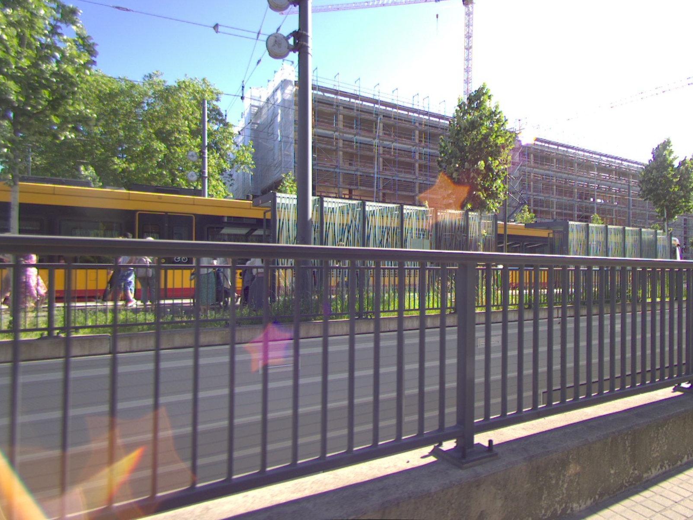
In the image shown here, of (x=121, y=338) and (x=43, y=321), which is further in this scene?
(x=43, y=321)

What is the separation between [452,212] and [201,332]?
8348mm

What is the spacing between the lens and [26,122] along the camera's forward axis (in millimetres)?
7280

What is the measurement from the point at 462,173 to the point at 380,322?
4755 millimetres

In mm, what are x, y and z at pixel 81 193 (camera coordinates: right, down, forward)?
(-6989, -1703, 11850)

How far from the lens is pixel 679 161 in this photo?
1497 centimetres

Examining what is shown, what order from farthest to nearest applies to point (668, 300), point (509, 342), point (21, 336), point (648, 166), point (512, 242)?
1. point (512, 242)
2. point (648, 166)
3. point (509, 342)
4. point (21, 336)
5. point (668, 300)

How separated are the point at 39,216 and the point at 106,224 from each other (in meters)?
2.71

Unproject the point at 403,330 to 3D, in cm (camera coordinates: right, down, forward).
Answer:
(118, 138, 861)

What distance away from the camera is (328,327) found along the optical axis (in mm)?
7942

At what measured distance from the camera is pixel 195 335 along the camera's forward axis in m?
6.94

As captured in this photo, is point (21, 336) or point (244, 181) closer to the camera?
point (21, 336)

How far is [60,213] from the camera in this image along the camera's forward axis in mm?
11608

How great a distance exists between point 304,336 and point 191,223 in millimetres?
6918

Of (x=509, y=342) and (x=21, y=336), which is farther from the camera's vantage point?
(x=509, y=342)

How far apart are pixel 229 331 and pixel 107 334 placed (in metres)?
1.70

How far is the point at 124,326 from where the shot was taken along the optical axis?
23.8 ft

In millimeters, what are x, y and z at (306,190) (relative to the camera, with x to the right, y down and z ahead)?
(-848, -1457, 9438)

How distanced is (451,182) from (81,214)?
993 cm

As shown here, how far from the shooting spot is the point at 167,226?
41.6 ft

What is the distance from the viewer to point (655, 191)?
619 inches

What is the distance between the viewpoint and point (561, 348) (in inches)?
427

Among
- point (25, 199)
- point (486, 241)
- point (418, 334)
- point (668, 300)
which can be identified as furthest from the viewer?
point (486, 241)
